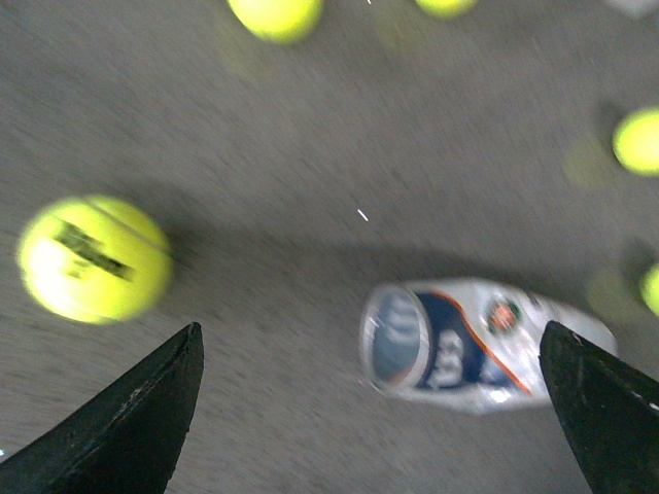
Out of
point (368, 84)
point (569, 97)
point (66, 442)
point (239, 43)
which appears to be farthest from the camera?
point (569, 97)

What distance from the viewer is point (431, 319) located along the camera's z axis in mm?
270

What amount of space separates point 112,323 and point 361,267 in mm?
184

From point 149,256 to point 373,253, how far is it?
0.174 meters

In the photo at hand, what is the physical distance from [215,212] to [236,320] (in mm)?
79

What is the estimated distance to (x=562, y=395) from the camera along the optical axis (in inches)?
3.62

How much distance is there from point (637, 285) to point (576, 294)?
0.341 ft

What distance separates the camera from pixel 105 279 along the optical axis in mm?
215

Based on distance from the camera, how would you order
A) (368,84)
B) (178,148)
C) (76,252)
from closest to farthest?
1. (76,252)
2. (178,148)
3. (368,84)

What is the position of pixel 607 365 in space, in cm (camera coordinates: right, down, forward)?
(5.7, 2.3, 8.3)

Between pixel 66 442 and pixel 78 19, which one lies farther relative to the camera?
pixel 78 19

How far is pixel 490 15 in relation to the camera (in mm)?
446

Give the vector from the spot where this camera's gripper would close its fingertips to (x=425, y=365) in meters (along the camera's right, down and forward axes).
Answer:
(0.053, 0.051, 0.162)

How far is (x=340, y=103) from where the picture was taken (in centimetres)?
35.4

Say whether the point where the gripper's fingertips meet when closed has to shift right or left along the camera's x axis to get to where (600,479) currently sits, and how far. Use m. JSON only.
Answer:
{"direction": "right", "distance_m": 0.046}

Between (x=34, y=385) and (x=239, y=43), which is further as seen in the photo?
(x=239, y=43)

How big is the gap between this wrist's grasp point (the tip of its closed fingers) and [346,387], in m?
0.227

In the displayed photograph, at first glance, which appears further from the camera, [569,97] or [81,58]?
[569,97]

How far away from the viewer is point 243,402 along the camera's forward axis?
11.10 inches

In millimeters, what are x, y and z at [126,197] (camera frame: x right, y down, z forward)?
(-136, -38, 274)

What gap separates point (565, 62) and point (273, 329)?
46.1cm

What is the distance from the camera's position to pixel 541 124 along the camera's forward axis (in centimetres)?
44.5

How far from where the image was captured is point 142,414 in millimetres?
73

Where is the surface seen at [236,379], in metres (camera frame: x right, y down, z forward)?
(-0.064, 0.087, 0.283)

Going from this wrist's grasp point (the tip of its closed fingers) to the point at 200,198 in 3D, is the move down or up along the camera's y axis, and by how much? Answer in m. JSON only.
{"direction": "up", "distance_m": 0.061}

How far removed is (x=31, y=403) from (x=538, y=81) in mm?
539

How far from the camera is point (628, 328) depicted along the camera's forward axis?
45.0 centimetres
